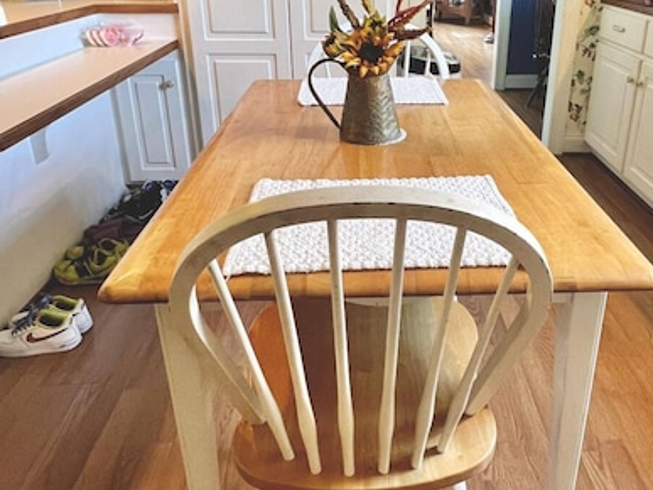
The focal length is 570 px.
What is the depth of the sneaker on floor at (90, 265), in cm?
211.9
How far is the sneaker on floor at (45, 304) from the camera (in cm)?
189.2
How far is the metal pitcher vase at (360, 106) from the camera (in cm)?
123.7
